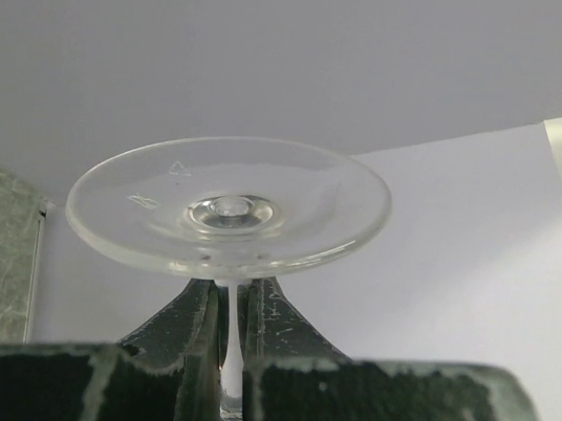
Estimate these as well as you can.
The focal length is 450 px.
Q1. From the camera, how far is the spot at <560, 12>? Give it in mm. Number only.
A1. 557

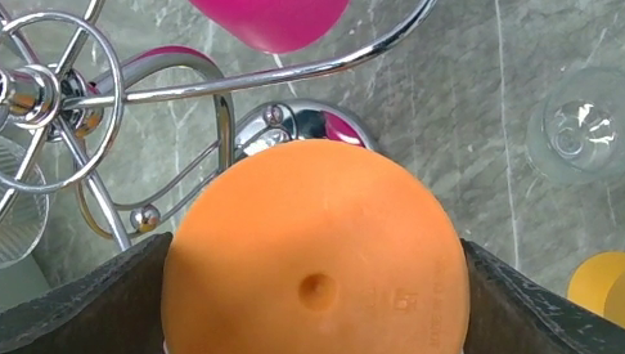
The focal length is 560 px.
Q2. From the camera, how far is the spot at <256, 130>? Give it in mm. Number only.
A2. 477

